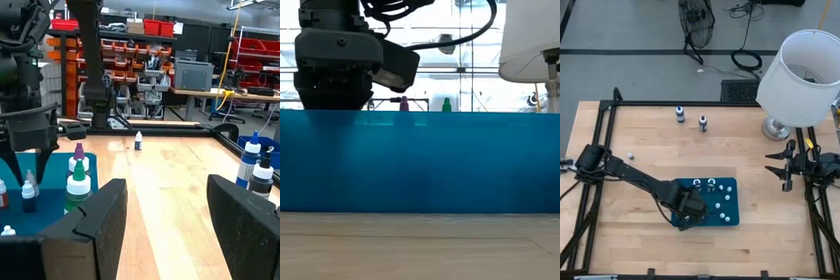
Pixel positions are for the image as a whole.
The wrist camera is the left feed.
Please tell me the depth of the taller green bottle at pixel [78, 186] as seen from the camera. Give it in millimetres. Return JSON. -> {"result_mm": 293}
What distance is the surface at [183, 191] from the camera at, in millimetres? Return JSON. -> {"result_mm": 481}
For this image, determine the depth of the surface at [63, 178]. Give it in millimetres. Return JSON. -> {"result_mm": 455}
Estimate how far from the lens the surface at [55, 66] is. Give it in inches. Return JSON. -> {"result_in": 102.2}
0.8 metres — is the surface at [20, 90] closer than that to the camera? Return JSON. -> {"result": true}
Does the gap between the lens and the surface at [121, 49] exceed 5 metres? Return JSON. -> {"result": false}
